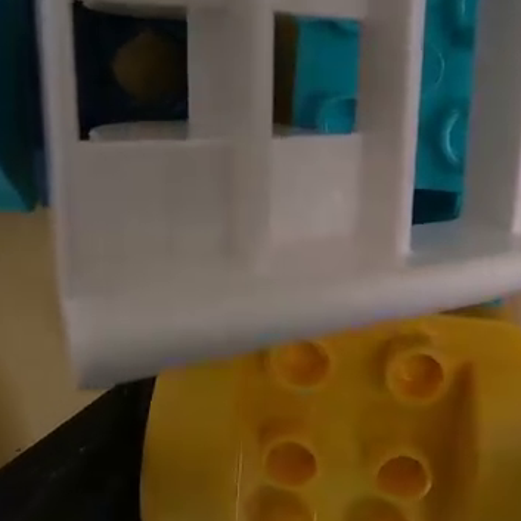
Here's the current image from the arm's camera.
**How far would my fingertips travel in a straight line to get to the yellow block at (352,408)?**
2.0 cm

